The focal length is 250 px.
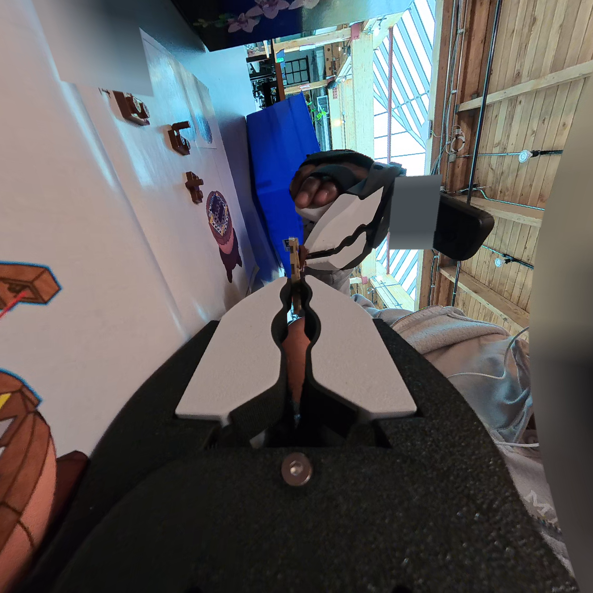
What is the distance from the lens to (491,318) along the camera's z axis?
3675 millimetres

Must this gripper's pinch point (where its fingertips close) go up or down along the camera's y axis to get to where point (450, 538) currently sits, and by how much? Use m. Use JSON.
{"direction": "down", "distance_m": 0.049}

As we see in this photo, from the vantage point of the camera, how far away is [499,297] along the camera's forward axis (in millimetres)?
3501

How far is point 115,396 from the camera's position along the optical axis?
2.59 inches

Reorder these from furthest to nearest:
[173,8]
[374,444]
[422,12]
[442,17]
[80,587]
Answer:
1. [422,12]
2. [442,17]
3. [173,8]
4. [374,444]
5. [80,587]

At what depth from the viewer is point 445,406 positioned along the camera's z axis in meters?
0.065

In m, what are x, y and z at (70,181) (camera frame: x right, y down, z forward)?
(-0.055, -0.028, 0.060)

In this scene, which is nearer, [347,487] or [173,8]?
[347,487]

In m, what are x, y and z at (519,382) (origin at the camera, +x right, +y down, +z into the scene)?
(0.259, 0.100, 0.289)

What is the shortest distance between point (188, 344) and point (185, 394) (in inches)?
0.81

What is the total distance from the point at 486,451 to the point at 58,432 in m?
0.092

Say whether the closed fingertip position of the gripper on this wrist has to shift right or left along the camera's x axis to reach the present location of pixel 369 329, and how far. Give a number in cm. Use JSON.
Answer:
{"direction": "right", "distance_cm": 2.6}

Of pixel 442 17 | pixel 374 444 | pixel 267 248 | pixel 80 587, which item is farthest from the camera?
pixel 442 17

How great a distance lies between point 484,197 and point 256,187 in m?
4.440

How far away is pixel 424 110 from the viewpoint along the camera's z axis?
445.9 cm

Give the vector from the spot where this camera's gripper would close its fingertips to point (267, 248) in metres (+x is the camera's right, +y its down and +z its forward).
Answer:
(-0.051, -0.076, 0.297)

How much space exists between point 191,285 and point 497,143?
4569 millimetres

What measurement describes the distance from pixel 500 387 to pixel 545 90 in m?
3.953

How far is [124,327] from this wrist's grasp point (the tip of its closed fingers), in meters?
0.090

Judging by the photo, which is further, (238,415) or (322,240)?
(322,240)

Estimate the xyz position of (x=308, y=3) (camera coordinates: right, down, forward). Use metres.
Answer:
(0.009, -0.226, 0.192)

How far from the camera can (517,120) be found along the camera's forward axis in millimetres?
2936

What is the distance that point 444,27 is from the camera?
3185 millimetres

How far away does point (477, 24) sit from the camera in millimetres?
3164

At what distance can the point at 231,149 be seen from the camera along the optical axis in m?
0.277

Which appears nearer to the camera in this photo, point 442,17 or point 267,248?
point 267,248

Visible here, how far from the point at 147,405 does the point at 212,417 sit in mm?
18
